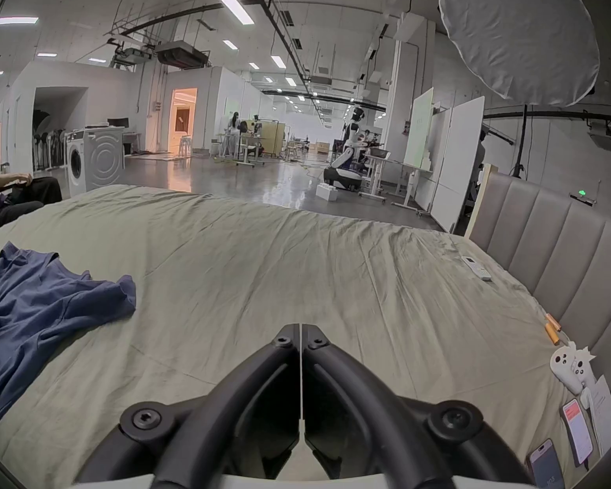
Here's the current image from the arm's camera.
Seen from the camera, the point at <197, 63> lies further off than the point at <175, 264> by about 4.47 metres.
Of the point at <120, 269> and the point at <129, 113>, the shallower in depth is the point at <120, 269>.
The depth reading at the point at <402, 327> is 0.37 metres.
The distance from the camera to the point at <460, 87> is 4.81 metres.
